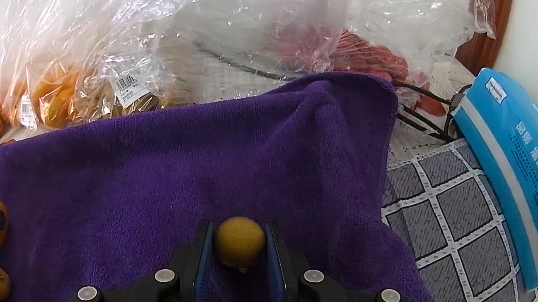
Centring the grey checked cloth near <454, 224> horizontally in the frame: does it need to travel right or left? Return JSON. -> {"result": "left"}
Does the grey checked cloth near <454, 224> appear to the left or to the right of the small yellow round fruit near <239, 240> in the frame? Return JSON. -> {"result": "right"}
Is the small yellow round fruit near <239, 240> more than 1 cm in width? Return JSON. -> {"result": true}
